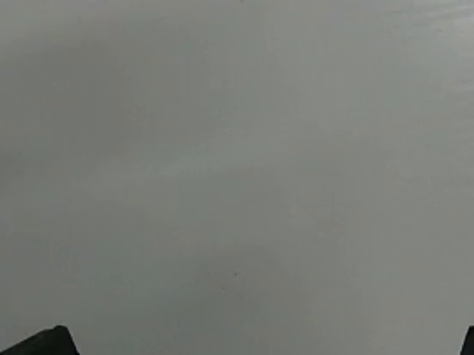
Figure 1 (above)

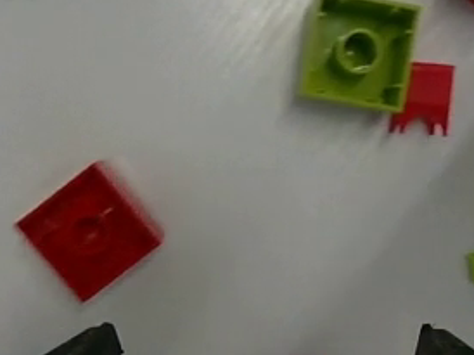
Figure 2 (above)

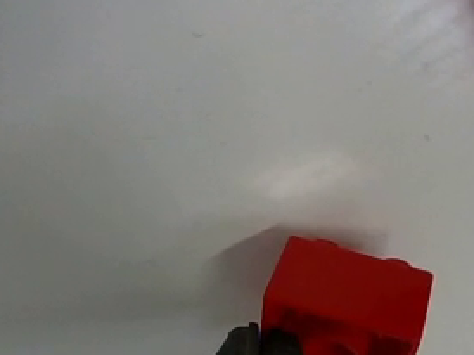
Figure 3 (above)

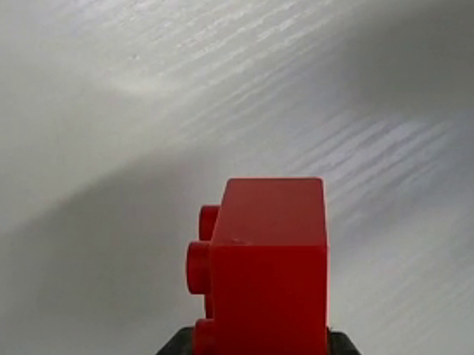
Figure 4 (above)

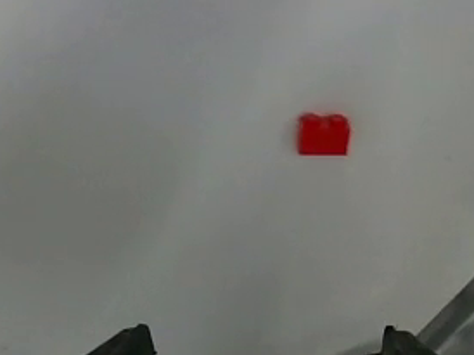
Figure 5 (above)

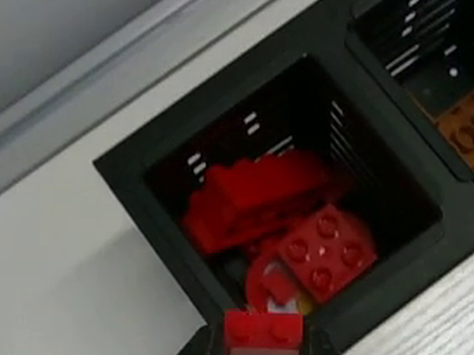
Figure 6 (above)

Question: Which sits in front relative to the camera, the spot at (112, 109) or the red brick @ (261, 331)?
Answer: red brick @ (261, 331)

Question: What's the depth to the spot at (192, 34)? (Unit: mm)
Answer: 425

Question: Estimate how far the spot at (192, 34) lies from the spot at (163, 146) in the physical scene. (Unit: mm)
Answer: 194

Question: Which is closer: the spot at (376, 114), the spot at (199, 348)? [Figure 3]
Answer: spot at (376, 114)

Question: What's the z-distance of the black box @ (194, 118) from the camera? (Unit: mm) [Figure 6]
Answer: 248

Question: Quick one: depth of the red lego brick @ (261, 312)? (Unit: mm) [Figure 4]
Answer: 114

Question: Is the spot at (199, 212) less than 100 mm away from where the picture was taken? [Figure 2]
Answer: No.

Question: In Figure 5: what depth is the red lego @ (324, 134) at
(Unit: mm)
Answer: 212

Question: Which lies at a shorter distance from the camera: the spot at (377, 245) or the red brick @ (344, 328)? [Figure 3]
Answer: red brick @ (344, 328)

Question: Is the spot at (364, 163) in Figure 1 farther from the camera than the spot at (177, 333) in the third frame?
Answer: Yes.

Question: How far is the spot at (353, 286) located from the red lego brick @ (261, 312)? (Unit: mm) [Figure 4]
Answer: 97

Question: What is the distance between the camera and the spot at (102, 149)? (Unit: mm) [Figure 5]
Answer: 220

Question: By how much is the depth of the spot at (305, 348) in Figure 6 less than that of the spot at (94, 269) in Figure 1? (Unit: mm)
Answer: 144

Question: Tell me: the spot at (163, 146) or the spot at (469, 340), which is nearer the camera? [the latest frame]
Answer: spot at (163, 146)

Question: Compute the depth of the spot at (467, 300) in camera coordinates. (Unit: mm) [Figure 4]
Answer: 221

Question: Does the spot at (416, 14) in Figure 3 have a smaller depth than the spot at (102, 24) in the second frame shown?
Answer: Yes.

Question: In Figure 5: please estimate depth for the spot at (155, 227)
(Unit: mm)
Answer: 236

